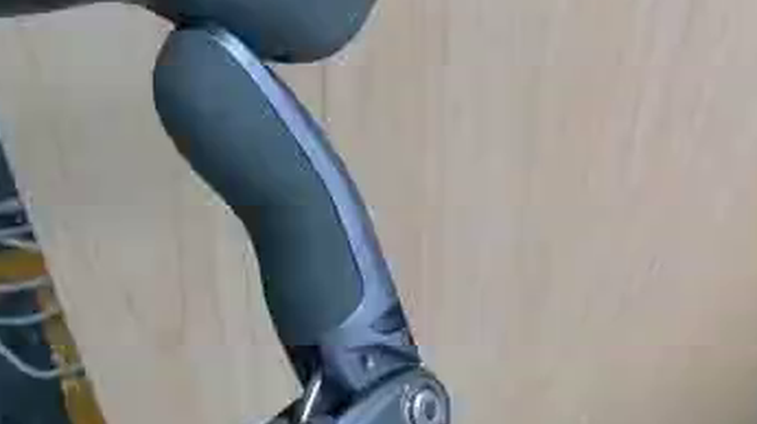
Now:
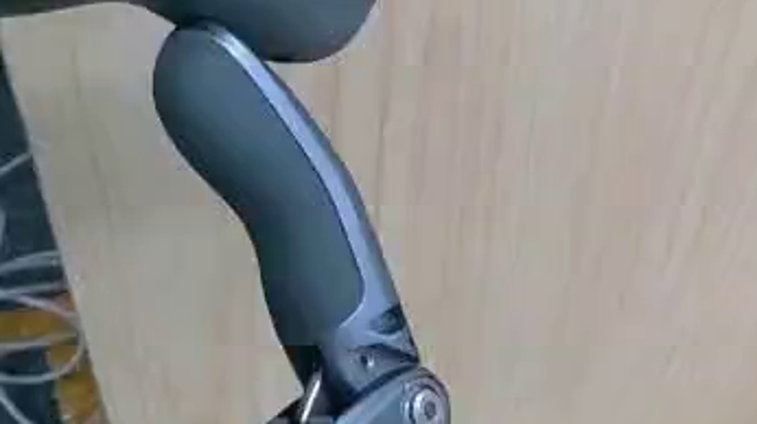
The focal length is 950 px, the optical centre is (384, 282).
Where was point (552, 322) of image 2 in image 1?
[508, 261]
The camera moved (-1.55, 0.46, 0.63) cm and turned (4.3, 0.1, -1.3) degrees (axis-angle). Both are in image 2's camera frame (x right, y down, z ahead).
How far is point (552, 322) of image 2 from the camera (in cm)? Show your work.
Same point in image 1: (508, 261)
Lens distortion: small
Corrected for the turn = (508, 261) rotated by (-4.3, -0.1, 1.3) degrees = (506, 335)
Shift in x = 506 - 552 = -46 px
Pixels from centre = 506 - 384 = 122 px
Depth = (focal length × move right - pixels from centre × move ahead) / shift = (950 × (-1.55) - 122 × 0.63) / (-46) = (-1472.5 - 76.86) / (-46) = -1549.36 / (-46) = 33.7 cm
